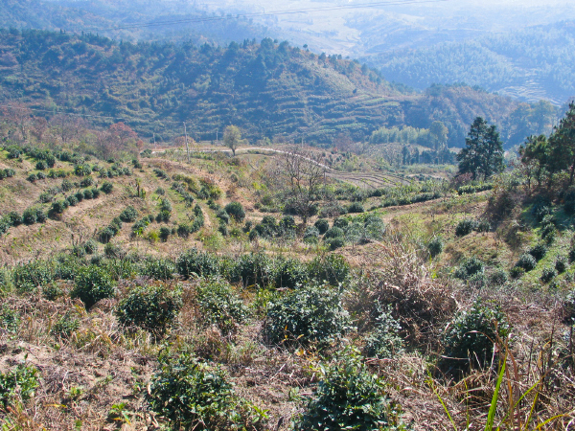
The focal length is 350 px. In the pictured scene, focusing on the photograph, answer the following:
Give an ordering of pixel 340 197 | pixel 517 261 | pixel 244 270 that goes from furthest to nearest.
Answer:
pixel 340 197
pixel 517 261
pixel 244 270

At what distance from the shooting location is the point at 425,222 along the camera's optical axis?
807 inches

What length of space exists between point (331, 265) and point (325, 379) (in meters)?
6.00

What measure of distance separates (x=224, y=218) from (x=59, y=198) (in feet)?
32.3

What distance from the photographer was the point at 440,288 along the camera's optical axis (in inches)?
220

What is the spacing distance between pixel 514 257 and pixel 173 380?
47.5 feet

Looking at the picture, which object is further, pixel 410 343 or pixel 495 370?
pixel 410 343

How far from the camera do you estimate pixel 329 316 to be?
511 centimetres

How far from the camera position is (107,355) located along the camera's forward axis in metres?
4.85

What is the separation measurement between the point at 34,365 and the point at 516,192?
22.8m

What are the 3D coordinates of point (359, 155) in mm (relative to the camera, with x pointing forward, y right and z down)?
(79875, 16721, -13842)

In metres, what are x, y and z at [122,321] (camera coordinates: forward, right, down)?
(6.10, -2.92, 1.87)

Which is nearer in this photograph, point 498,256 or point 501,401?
point 501,401

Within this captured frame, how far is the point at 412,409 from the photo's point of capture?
3.54 meters

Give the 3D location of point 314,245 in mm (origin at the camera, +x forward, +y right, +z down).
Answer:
(15500, 1225, 1354)

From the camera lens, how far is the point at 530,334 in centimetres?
497

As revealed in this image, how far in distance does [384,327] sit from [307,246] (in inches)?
404

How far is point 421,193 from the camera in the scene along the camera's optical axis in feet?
93.8

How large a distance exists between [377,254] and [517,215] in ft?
49.3

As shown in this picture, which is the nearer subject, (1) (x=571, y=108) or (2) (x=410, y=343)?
(2) (x=410, y=343)

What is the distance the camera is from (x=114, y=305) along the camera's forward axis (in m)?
6.95

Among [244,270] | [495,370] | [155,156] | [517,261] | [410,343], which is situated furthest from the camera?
[155,156]

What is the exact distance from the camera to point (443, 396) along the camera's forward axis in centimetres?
371
